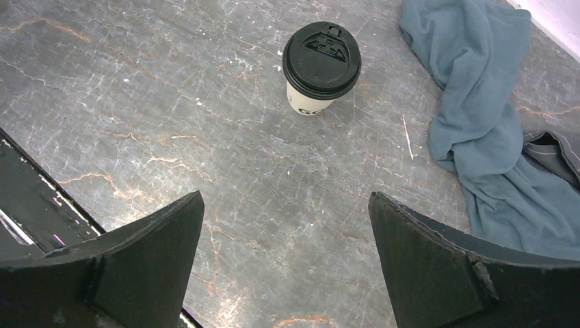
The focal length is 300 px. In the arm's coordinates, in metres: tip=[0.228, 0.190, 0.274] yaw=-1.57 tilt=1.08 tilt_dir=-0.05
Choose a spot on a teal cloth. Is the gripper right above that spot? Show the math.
Teal cloth: at (466, 35)
Where the gripper would land: (270, 213)
Offset right in the picture ≈ 0.276 m
Offset up in the picture ≈ 0.247 m
Picture right, in the arm's axes = (cos(yaw), sin(yaw)) = (cos(-1.57), sin(-1.57)) = (0.001, -1.000)
Picture up, in the arm's axes = (-sin(yaw), cos(yaw)) = (1.000, 0.001)
Move = offset right × picture right + offset up × picture up = 0.276 × (0.001, -1.000) + 0.247 × (1.000, 0.001) = (0.247, -0.276) m
New position = tip + move = (0.228, 0.190) + (0.247, -0.276) = (0.475, -0.086) m
Distance to move = √(0.247² + (-0.276)²) = 0.370 m
Lined up (within 0.02 m)? 0.370 ≥ 0.02, so no
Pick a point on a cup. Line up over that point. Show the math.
Cup: at (321, 58)
Where the gripper would land: (270, 213)
Offset right in the picture ≈ 0.051 m
Offset up in the picture ≈ 0.164 m
Picture right, in the arm's axes = (cos(yaw), sin(yaw)) = (cos(-1.57), sin(-1.57)) = (0.001, -1.000)
Picture up, in the arm's axes = (-sin(yaw), cos(yaw)) = (1.000, 0.001)
Move = offset right × picture right + offset up × picture up = 0.051 × (0.001, -1.000) + 0.164 × (1.000, 0.001) = (0.164, -0.051) m
New position = tip + move = (0.228, 0.190) + (0.164, -0.051) = (0.392, 0.139) m
Distance to move = √(0.164² + (-0.051)²) = 0.172 m
Already lined up (within 0.02 m)? 0.172 ≥ 0.02, so no
